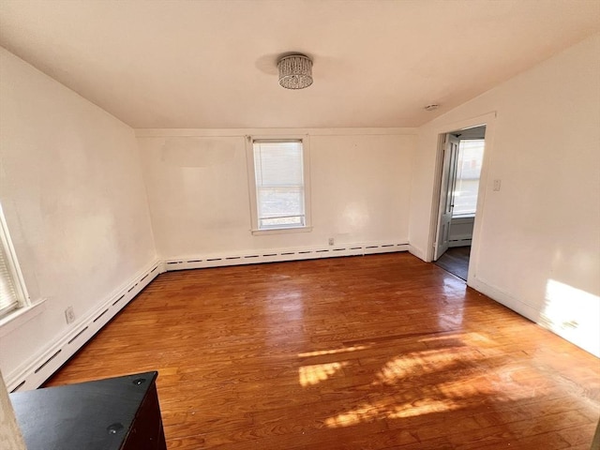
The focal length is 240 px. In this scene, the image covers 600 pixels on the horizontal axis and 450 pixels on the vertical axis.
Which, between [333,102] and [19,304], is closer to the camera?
[19,304]

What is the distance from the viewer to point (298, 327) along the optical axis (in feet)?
7.44

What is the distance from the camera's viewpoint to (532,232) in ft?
7.37

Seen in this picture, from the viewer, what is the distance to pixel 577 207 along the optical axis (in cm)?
190

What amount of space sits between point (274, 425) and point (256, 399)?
21 cm

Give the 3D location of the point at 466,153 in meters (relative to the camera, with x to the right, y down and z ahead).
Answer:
(2.90, -1.25, 4.22)

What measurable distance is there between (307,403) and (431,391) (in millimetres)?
811

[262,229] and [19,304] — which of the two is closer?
[19,304]

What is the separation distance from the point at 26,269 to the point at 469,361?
3.25 m

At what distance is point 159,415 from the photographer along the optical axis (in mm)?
791

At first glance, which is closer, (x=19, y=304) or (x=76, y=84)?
(x=19, y=304)

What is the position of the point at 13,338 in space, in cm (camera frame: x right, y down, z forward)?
(-185, 74, 156)

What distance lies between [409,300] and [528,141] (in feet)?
6.20

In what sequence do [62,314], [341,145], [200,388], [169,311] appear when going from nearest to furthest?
[200,388] < [62,314] < [169,311] < [341,145]

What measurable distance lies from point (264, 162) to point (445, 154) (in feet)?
8.48

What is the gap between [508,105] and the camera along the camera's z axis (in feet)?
7.82

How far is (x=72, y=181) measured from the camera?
2.16 metres

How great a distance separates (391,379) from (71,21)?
3139mm

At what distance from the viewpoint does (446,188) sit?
357cm

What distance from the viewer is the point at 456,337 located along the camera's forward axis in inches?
81.3

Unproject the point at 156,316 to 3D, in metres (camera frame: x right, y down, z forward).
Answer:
(-1.50, 0.96, 2.53)

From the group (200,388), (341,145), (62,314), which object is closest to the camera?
(200,388)

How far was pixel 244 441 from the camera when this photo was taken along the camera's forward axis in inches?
52.1
